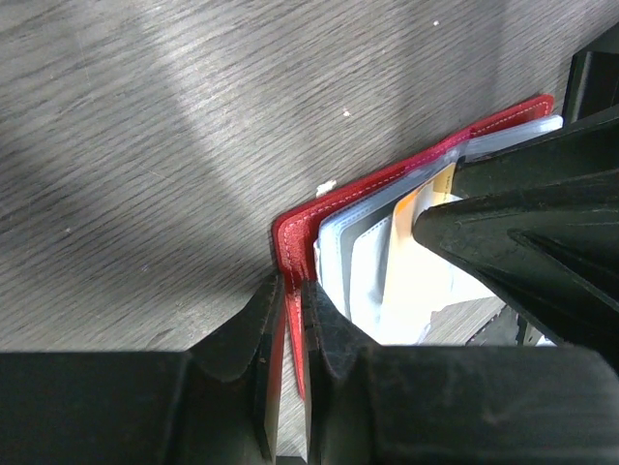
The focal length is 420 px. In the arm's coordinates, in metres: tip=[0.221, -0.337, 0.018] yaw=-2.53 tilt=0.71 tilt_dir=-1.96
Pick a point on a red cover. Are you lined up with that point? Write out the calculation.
Red cover: at (296, 225)
Where the gripper would land if it went straight down: (282, 279)
Error right in the image: about 0.004 m
Error up in the image: about 0.023 m
Image right, in the arm's axes = (cos(yaw), sin(yaw)) = (cos(-2.53), sin(-2.53)) = (-0.819, -0.574)
Image up, in the arm's axes = (-sin(yaw), cos(yaw)) = (0.574, -0.819)
Move = error right * image right + error up * image up = 0.004 * (-0.819, -0.574) + 0.023 * (0.574, -0.819) = (0.010, -0.021) m
New position = tip + move = (0.221, -0.337) + (0.010, -0.021) = (0.231, -0.358) m
Length of the move = sqrt(0.010^2 + (-0.021)^2) = 0.023 m
Lined up (within 0.02 m)? 0.023 >= 0.02, so no
